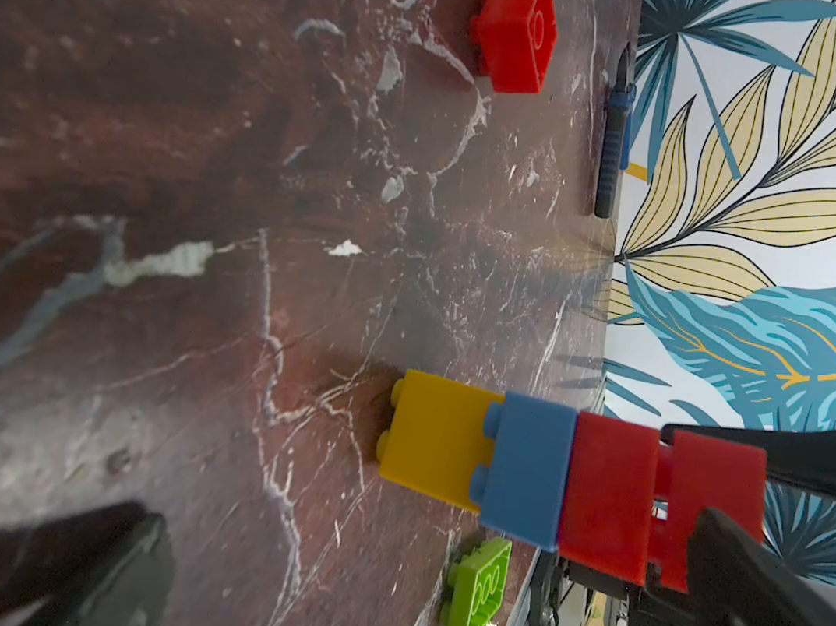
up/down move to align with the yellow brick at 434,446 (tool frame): 4 centimetres down
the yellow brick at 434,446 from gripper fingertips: 6 centimetres
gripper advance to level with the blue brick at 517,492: 3 centimetres
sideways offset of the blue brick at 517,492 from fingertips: 2 centimetres to the right
